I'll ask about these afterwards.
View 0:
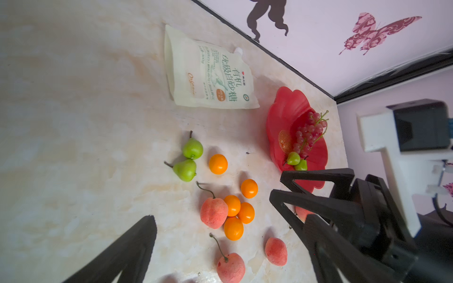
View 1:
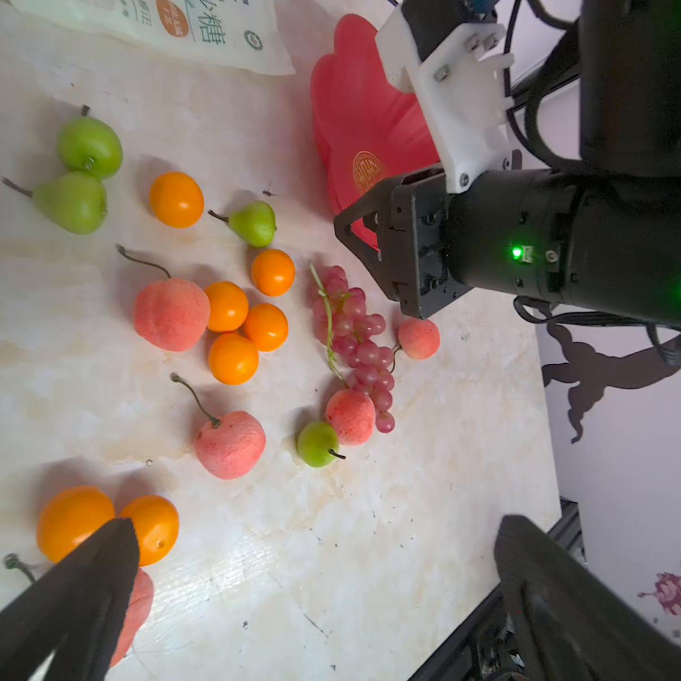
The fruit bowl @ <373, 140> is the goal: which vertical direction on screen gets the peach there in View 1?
Up.
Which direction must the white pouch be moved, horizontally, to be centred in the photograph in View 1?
Right.
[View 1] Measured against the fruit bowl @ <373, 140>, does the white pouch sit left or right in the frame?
Left.
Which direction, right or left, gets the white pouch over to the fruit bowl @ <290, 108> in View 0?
Right.
